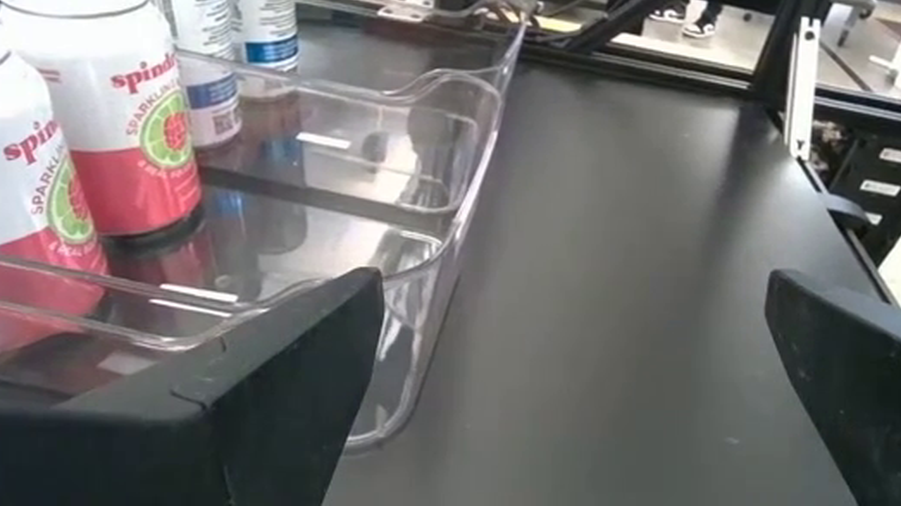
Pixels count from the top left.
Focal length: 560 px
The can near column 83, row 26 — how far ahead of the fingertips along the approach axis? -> 15.9 centimeters.
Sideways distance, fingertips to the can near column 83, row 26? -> Left 20.9 centimeters.
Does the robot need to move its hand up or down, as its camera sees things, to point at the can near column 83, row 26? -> Up.
